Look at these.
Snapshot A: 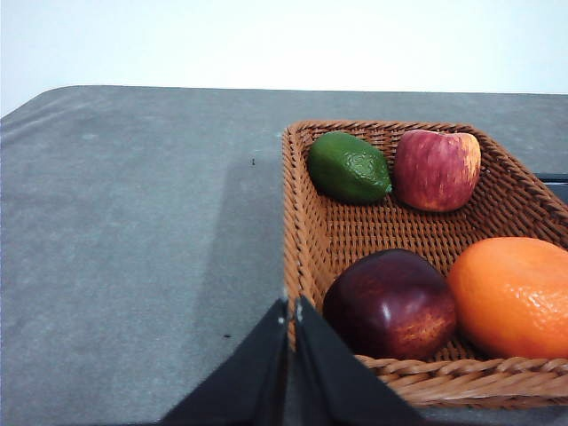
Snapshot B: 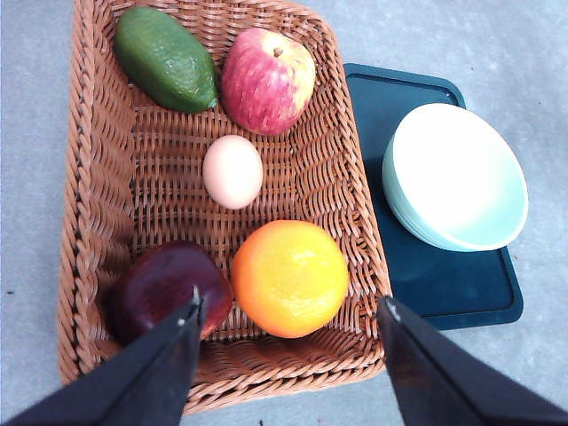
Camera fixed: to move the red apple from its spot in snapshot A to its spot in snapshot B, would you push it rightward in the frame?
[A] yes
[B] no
B
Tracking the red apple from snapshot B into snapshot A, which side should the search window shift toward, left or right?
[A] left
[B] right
B
